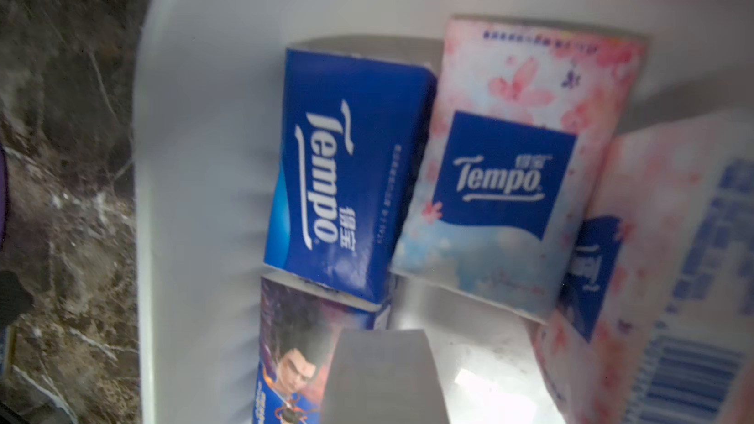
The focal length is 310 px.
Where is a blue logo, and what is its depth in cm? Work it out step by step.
Position in the image: (504, 166)
Opposite edges: (442, 164), (559, 189)
Size in pixels = √((559 - 442)² + (189 - 164)²) = 120 px
True size ≈ 3.3 cm
Depth = focal length · true size / size in pixels = 310 · 3.3 / 120 = 8.5 cm
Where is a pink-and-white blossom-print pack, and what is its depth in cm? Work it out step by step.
Position in the image: (534, 86)
Opposite edges: (430, 126), (594, 181)
Size in pixels = √((594 - 430)² + (181 - 126)²) = 173 px
True size ≈ 4.7 cm
Depth = focal length · true size / size in pixels = 310 · 4.7 / 173 = 8.4 cm
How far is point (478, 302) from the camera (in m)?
0.126
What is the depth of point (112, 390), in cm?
22.0
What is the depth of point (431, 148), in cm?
9.4
